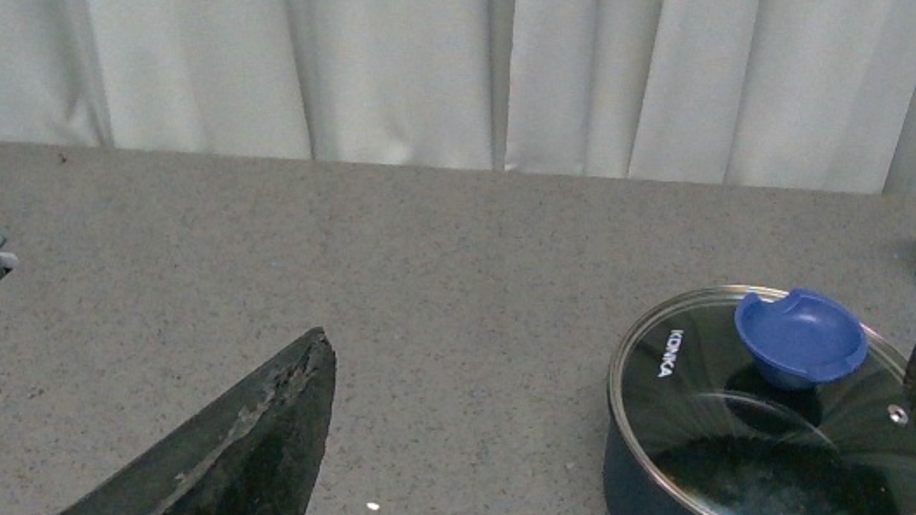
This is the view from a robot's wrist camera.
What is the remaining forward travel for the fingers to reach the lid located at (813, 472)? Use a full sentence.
Counting only the direction the gripper points, the lid located at (813, 472) is ahead of the jaw tips by 138 mm.
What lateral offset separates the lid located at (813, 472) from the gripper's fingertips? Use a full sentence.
The off-center distance of the lid located at (813, 472) from the gripper centerline is 110 mm right.
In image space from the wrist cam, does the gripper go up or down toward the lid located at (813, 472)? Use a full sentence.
In the wrist camera frame, the gripper points at the lid located at (813, 472) by going down.
